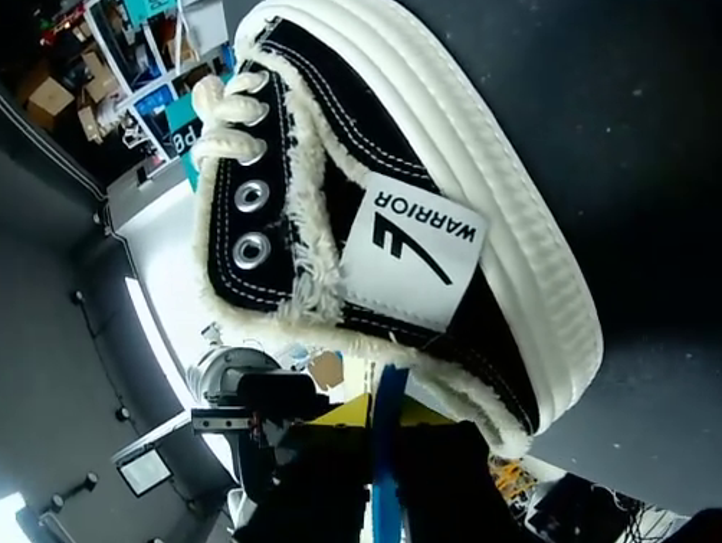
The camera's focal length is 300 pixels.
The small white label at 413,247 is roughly 3.5cm across.
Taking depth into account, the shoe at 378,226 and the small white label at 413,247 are 1.1cm apart.
